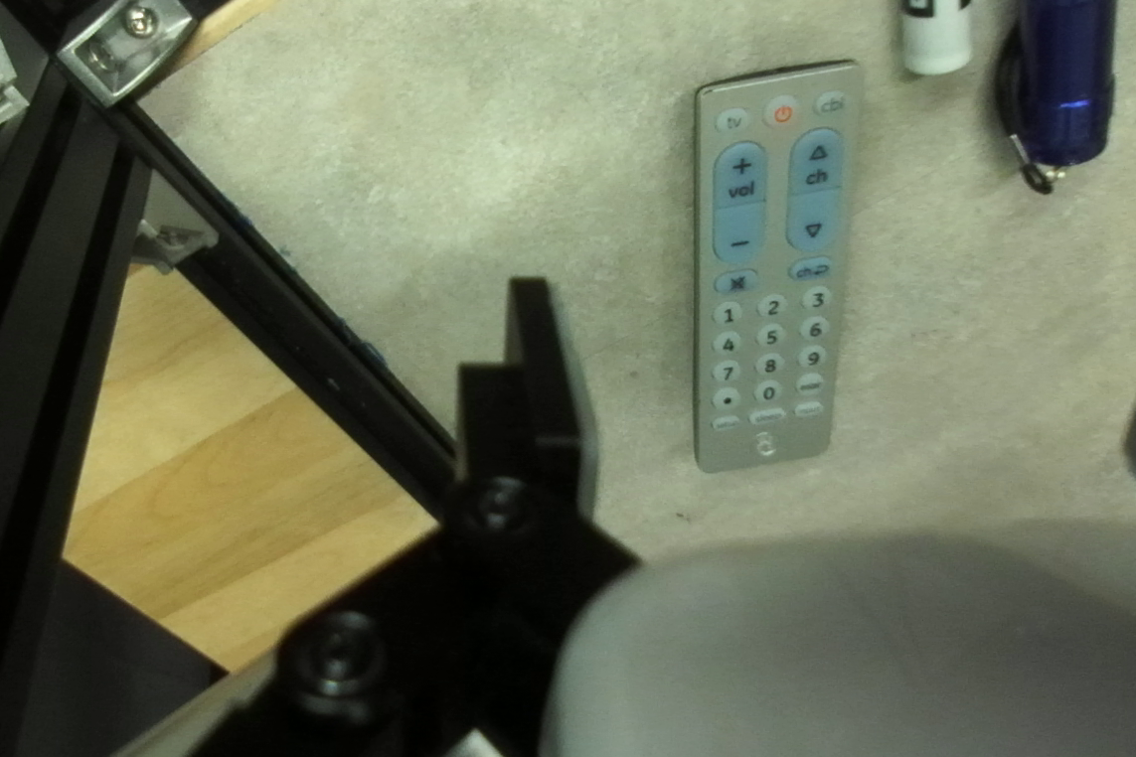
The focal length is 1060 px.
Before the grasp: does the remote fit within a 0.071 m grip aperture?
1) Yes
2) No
1
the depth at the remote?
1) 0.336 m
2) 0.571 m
1
